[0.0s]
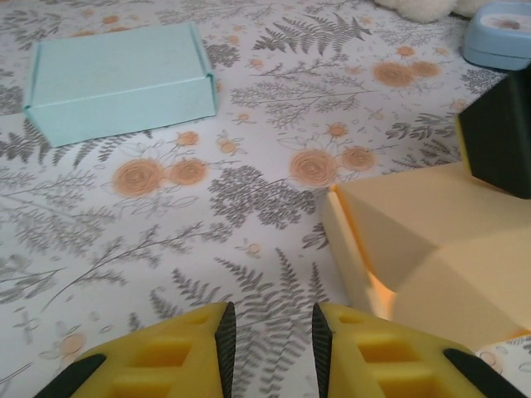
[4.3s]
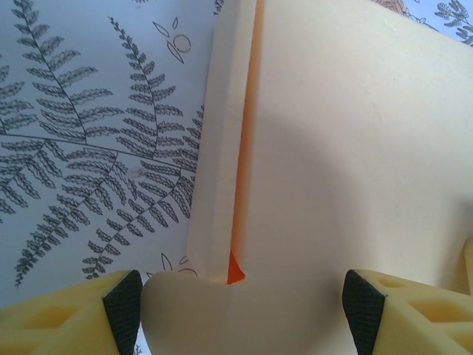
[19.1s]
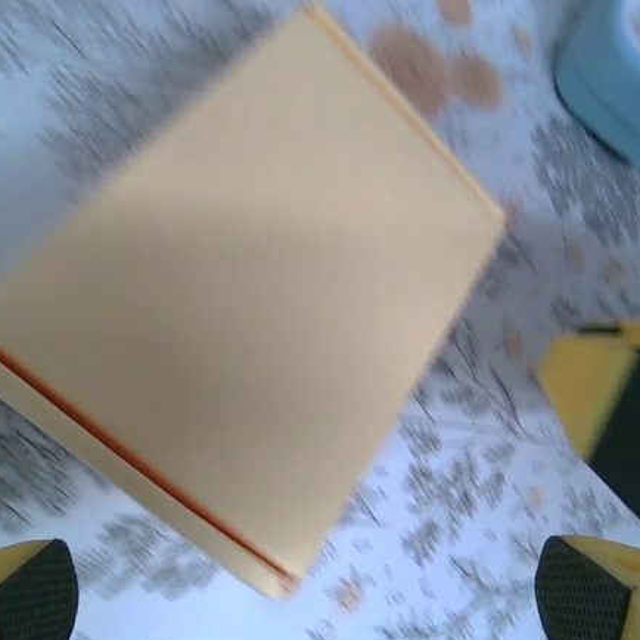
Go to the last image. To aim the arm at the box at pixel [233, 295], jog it 0.019 meters left and 0.019 meters up.
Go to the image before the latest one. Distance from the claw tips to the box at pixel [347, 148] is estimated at 0.059 meters.
